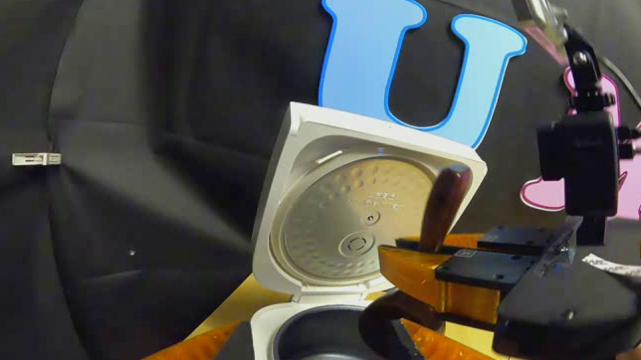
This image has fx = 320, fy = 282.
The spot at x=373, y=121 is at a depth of 297 mm.
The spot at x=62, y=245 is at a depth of 485 mm.
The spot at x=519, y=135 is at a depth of 460 mm.
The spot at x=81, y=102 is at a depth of 469 mm.
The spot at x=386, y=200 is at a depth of 330 mm.
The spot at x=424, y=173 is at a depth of 320 mm.
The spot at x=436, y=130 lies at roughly 482 mm from the camera.
